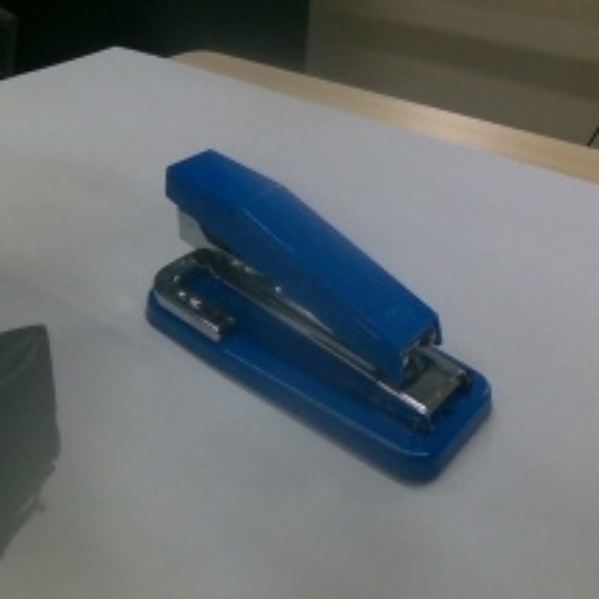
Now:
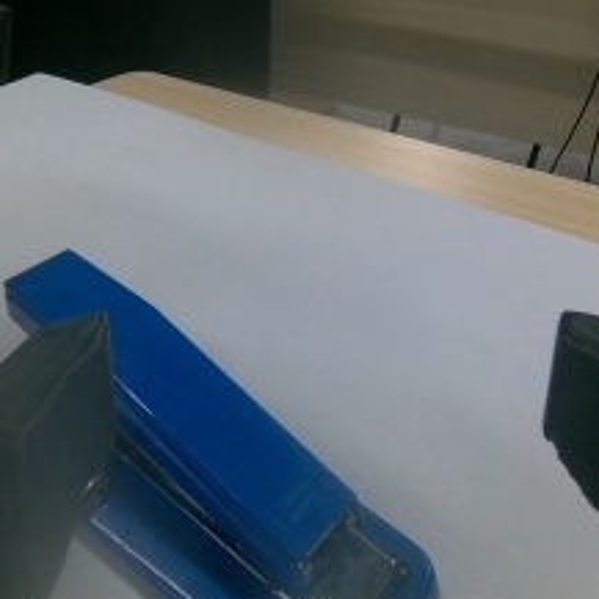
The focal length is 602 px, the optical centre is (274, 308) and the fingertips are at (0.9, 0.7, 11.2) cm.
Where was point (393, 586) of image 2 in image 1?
[460, 388]
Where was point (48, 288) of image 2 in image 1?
[202, 172]
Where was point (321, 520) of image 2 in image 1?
[415, 327]
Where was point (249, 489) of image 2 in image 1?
[364, 305]
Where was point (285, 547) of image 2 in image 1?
[391, 342]
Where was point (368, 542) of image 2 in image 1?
[441, 359]
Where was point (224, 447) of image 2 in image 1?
[343, 277]
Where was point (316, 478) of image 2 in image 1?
[410, 303]
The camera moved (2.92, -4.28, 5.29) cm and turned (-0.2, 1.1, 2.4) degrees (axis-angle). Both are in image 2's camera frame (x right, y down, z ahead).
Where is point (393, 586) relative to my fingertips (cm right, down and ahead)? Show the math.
Same point in image 1: (460, 388)
Lens distortion: small
Without the rotation = (460, 388) rotated by (0.2, -1.1, -2.4) degrees = (450, 378)
Disparity in y = 378 - 586 = -208 px
Pixels from centre = 378 - 308 = 70 px
Depth = (focal length · move down - pixels from centre · move ahead) / disparity = (602 · (-4.28) - 70 · 5.29) / (-208) = (-2576.56 - 370.3) / (-208) = -2946.86 / (-208) = 14.2 cm
Right of the camera = (x - centre x) · depth / focal length = (393 - 274) · 14.2 / 602 = 2.8 cm
Down from the camera = (y - centre y) · depth / focal length = (586 - 308) · 14.2 / 602 = 6.6 cm
Offset = (right, down, depth) - fingertips = (2.8, 6.6, 14.2) - (0.9, 0.7, 11.2) = (1.9, 5.9, 3.0) cm
Between the fingers? no
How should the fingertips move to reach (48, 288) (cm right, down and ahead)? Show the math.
Same point in image 1: (202, 172)
Lens distortion: small
Without the rotation = (202, 172) rotated by (0.2, -1.1, -2.4) degrees = (184, 173)
Disparity in x = 184 - 48 = 136 px
Pixels from centre = 184 - 274 = -90 px
Depth = (focal length · move right - pixels from centre · move ahead) / disparity = (602 · 2.92 - (-90) · 5.29) / 136 = (1757.84 - (-476.1)) / 136 = 2233.94 / 136 = 16.4 cm
Right of the camera = (x - centre x) · depth / focal length = (48 - 274) · 16.4 / 602 = -6.2 cm
Down from the camera = (y - centre y) · depth / focal length = (288 - 308) · 16.4 / 602 = -0.5 cm
Offset = (right, down, depth) - fingertips = (-6.2, -0.5, 16.4) - (0.9, 0.7, 11.2) = (-7.1, -1.2, 5.2) cm
Between the fingers? no
